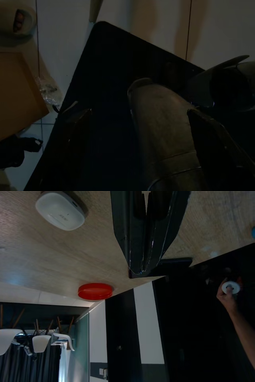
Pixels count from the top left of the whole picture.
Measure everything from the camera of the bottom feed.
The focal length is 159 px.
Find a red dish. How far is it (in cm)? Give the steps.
Location: (94, 291)
Edges: (77, 291), (112, 291)
Size in pixels = 112 - 77 = 35 px
Real size: about 12.0 cm
Distance = focal length * real size / size in pixels = 159 * 12.0 / 35 = 54.5 cm
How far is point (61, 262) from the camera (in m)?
0.359
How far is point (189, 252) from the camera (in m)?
0.362
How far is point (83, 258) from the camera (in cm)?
34.9
